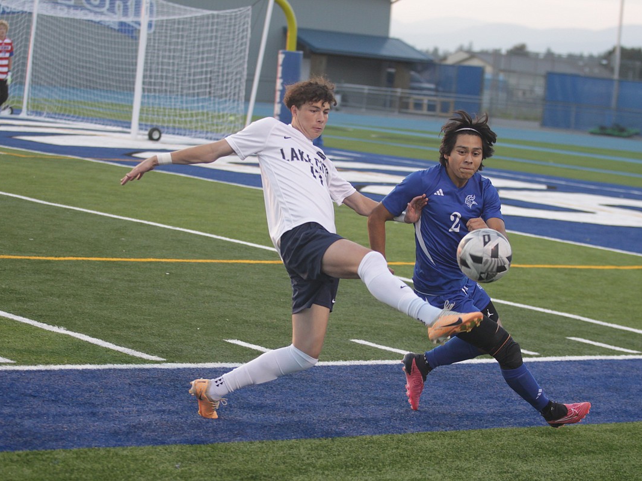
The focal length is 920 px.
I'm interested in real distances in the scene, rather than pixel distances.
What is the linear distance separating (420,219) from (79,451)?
225 centimetres

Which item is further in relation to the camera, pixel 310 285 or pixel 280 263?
pixel 280 263

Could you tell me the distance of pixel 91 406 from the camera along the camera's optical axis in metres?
4.77

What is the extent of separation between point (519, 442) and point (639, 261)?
748 cm

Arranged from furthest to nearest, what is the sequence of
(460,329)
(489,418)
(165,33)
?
(165,33)
(489,418)
(460,329)

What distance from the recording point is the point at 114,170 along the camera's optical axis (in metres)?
15.1

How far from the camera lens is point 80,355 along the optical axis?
562cm

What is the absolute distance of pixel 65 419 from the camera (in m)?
4.51

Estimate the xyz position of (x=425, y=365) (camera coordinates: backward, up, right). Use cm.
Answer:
(-543, -73, 61)

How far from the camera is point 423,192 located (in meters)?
5.17

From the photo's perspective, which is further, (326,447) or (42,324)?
(42,324)

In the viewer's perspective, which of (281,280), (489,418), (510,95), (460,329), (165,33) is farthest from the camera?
(510,95)

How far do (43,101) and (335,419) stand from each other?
25.1m

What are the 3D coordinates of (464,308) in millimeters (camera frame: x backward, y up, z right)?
(-4978, -365, 772)

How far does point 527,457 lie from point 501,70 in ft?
180

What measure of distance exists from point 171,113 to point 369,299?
19691mm

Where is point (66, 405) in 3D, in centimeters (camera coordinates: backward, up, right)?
(-473, -85, -131)

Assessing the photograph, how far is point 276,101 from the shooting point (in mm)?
21567

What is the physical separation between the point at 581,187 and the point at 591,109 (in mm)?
25327

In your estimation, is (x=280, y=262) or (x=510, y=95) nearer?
(x=280, y=262)

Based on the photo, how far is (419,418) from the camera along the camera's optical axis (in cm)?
520

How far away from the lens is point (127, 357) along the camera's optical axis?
570cm

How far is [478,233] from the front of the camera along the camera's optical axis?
15.7 ft
